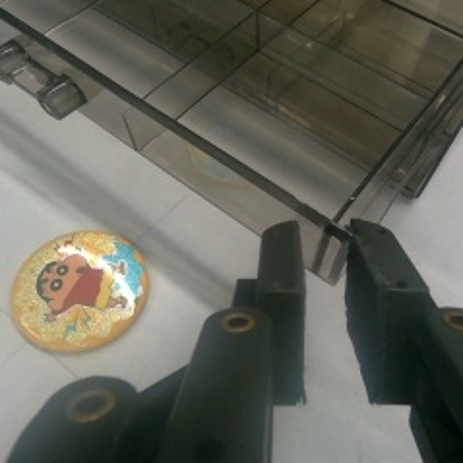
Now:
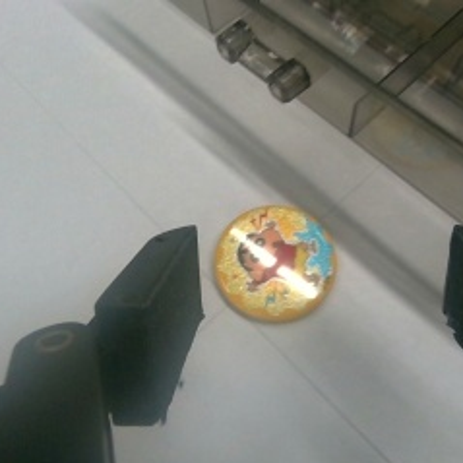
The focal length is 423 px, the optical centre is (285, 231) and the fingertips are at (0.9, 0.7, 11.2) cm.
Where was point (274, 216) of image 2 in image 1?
[80, 241]
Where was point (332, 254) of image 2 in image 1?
[143, 275]
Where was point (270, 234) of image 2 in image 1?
[74, 260]
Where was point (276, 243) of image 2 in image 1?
[80, 268]
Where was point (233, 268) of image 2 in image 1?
[30, 299]
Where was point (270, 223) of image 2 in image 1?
[75, 249]
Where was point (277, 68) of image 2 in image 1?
[46, 85]
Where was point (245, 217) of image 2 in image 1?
[48, 246]
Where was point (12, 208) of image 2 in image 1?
out of view
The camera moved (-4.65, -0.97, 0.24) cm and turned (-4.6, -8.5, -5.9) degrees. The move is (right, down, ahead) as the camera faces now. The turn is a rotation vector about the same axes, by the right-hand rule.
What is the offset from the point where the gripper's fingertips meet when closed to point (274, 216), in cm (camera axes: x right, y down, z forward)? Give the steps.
Same point in image 1: (80, 241)
Lens distortion: small
Corrected for the turn = (80, 241) rotated by (4.6, 8.5, 5.9) degrees = (154, 191)
Shift in x = 154 - 274 = -120 px
Pixels from centre = 154 - 285 = -131 px
Depth = (focal length * move right - pixels from centre * move ahead) / shift = (423 * (-4.65) - (-131) * 0.24) / (-120) = (-1966.95 - (-31.44)) / (-120) = -1935.51 / (-120) = 16.1 cm
Right of the camera = (x - centre x) * depth / focal length = (274 - 285) * 16.1 / 423 = -0.4 cm
Down from the camera = (y - centre y) * depth / focal length = (216 - 231) * 16.1 / 423 = -0.6 cm
From the fingertips = (right, down, depth) - fingertips = (-0.4, -0.6, 16.1) - (0.9, 0.7, 11.2) = (-1.3, -1.3, 4.9) cm
Would closing now pinch that exact spot? no
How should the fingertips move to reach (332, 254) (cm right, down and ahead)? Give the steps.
Same point in image 1: (143, 275)
Lens distortion: small
Corrected for the turn = (143, 275) rotated by (4.6, 8.5, 5.9) degrees = (208, 229)
Shift in x = 208 - 332 = -124 px
Pixels from centre = 208 - 285 = -77 px
Depth = (focal length * move right - pixels from centre * move ahead) / shift = (423 * (-4.65) - (-77) * 0.24) / (-124) = (-1966.95 - (-18.48)) / (-124) = -1948.47 / (-124) = 15.7 cm
Right of the camera = (x - centre x) * depth / focal length = (332 - 285) * 15.7 / 423 = 1.7 cm
Down from the camera = (y - centre y) * depth / focal length = (254 - 231) * 15.7 / 423 = 0.9 cm
From the fingertips = (right, down, depth) - fingertips = (1.7, 0.9, 15.7) - (0.9, 0.7, 11.2) = (0.8, 0.2, 4.5) cm
Would closing now pinch that exact spot? no
